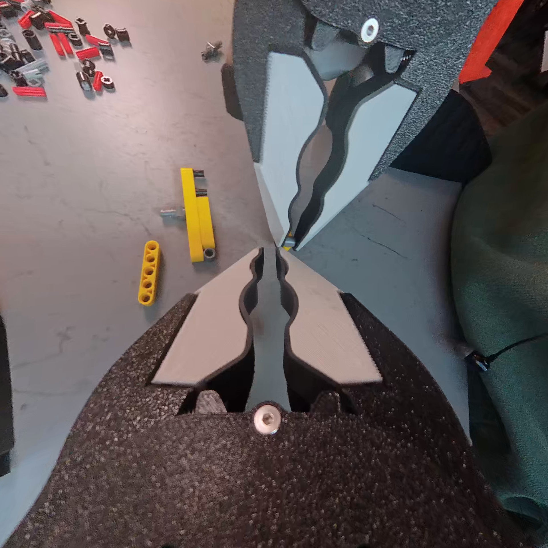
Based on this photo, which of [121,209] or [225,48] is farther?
[225,48]

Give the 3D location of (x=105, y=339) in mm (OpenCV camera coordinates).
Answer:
(-94, 37, 128)

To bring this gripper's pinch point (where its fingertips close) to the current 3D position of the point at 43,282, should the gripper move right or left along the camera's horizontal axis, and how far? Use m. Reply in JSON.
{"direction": "left", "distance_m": 0.127}

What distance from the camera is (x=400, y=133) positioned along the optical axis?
0.110 meters

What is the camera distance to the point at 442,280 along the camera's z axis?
209 mm

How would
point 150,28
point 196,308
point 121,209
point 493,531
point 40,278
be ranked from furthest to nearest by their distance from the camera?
point 150,28 > point 121,209 > point 40,278 > point 196,308 > point 493,531

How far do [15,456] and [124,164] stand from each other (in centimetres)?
16.9

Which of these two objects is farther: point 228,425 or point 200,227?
point 200,227

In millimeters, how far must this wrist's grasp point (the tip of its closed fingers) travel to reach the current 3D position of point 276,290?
29

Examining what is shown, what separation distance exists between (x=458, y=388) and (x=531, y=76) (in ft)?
11.747

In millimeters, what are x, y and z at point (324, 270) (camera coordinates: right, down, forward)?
(39, -3, 179)

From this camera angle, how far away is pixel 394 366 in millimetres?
68

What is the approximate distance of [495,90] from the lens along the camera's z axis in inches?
75.13

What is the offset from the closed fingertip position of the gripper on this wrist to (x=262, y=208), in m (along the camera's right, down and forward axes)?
(-0.009, -0.037, 0.027)

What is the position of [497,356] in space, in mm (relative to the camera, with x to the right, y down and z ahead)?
(155, 57, 160)

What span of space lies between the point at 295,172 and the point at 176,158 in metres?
0.106

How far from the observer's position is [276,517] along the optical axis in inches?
1.54

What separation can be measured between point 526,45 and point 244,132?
12.787ft

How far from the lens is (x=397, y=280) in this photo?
196 millimetres

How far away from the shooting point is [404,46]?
0.276ft

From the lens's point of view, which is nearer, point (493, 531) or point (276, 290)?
point (493, 531)

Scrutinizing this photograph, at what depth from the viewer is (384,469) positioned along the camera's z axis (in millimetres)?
45

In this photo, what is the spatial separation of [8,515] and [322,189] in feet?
0.689

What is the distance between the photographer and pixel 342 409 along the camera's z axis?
0.061 meters

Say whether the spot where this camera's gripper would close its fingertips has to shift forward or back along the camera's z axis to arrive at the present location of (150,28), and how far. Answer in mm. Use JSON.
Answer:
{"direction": "forward", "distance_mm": 49}

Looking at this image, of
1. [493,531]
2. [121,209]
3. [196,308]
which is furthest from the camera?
[121,209]

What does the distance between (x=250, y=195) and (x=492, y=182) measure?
23.7 centimetres
